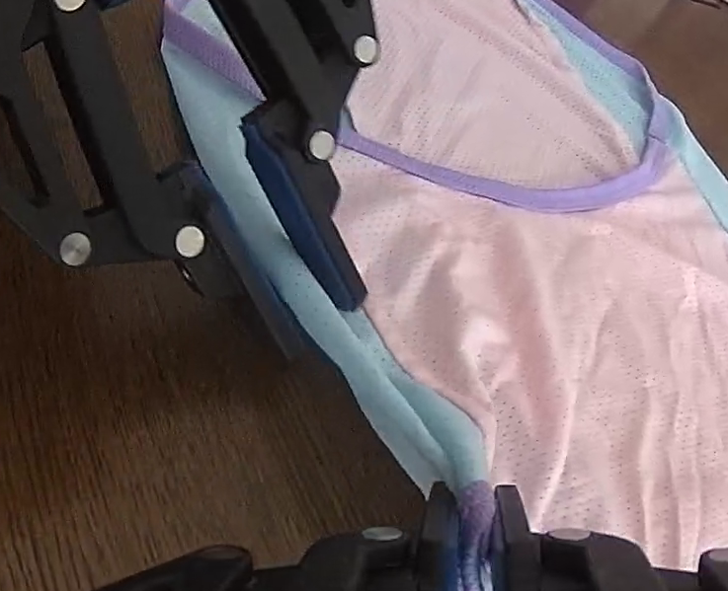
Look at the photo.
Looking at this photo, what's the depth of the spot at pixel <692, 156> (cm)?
Depth: 36.8 cm.

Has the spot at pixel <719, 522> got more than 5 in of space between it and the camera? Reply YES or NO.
YES

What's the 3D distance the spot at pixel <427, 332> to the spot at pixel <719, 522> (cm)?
It's about 11.6 cm.

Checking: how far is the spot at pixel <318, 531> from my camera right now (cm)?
17.8 cm.

